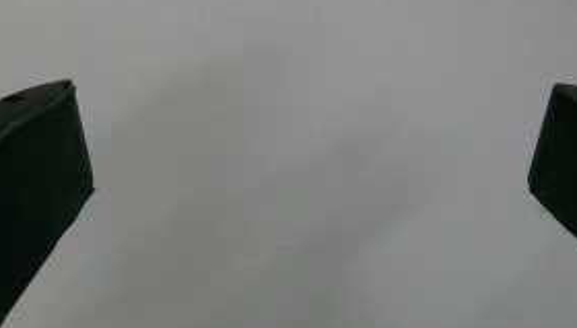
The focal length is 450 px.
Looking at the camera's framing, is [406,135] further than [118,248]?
Yes

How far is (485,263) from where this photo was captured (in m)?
0.17

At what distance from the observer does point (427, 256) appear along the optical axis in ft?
0.58

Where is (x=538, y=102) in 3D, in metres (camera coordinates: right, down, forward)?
(0.116, -0.029, 0.206)

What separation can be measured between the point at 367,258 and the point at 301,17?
124 millimetres

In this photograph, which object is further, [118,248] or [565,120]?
[118,248]

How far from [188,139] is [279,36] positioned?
7.0 centimetres

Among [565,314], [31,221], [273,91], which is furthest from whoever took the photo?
[273,91]

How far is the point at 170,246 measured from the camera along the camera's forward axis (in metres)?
0.17

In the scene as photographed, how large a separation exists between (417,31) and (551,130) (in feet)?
0.49

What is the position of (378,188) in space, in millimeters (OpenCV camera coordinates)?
(37, 10, 187)

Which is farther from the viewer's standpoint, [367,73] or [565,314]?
[367,73]

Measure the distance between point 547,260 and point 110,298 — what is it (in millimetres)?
167

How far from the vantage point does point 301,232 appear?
0.586 feet

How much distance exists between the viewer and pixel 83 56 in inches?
8.33

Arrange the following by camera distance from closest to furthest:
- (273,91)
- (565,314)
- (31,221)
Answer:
(31,221), (565,314), (273,91)

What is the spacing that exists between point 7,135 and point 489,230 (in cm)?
17.0

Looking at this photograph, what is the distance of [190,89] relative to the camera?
0.673 ft

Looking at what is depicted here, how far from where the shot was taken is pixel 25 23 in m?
0.22

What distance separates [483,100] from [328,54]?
0.246ft

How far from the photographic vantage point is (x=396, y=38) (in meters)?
0.22

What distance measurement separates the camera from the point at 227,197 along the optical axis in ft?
0.60

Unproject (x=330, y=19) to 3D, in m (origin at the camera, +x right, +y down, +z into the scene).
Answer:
(0.022, -0.074, 0.224)
